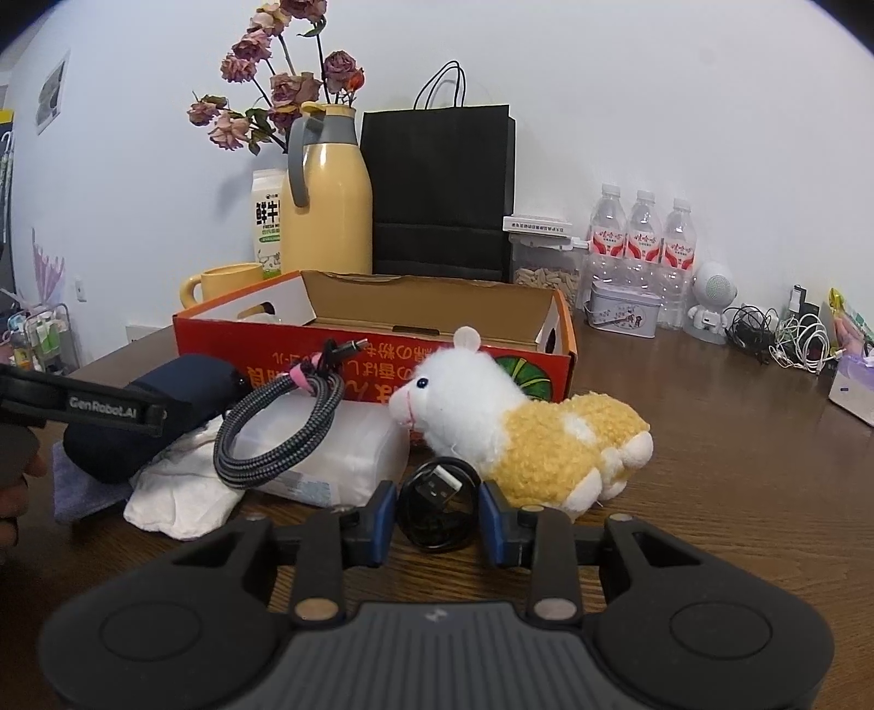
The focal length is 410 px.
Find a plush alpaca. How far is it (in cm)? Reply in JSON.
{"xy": [568, 454], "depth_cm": 16.3}
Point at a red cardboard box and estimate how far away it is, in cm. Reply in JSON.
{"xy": [408, 317], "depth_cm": 49.0}
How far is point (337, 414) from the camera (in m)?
0.218
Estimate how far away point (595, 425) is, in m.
0.179
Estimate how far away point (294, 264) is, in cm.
52.8
